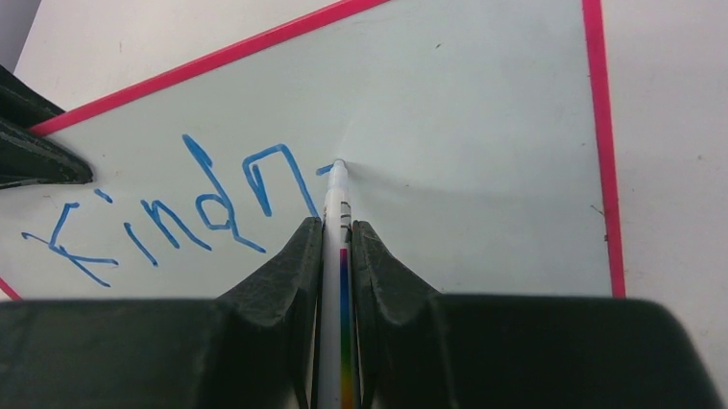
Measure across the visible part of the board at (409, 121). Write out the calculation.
Actual size ≈ 25.1 cm
Endpoints: (42, 123), (609, 121)
Size in the image = √((609 - 42)² + (123 - 121)²) = 567 px
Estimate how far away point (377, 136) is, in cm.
18.1
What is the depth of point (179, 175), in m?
0.197
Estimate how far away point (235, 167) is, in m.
0.191
